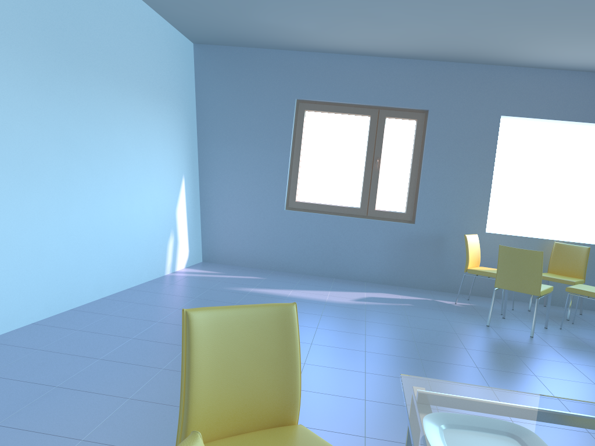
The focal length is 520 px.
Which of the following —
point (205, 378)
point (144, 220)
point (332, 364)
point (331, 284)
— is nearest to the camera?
point (205, 378)

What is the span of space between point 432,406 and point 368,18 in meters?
3.95

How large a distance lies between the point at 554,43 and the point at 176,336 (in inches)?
159

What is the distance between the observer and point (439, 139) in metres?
5.62

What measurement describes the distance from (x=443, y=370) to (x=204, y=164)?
3812mm

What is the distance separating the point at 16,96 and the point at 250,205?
3.27 m

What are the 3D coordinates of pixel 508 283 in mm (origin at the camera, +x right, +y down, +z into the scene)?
(1753, 505, 4288)

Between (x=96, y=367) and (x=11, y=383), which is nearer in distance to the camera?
(x=11, y=383)

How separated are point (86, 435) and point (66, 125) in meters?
2.13

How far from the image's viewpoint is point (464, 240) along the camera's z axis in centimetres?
566

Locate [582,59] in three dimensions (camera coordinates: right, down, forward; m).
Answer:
(2.75, -1.58, 4.97)

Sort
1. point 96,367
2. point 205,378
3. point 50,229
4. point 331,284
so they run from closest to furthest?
point 205,378 < point 96,367 < point 50,229 < point 331,284

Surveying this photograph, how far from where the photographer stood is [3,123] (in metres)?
2.79

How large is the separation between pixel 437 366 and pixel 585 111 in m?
3.71

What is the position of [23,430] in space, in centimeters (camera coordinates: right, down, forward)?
(-104, 79, 196)

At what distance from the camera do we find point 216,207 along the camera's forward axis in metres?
6.00

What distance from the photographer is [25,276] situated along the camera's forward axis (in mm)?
3104

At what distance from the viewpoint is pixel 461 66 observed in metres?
5.55

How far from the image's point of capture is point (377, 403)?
8.36 feet

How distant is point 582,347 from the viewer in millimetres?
3993

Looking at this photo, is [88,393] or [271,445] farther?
[88,393]

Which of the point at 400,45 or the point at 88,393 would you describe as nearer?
the point at 88,393

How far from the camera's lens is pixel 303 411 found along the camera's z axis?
7.78 ft
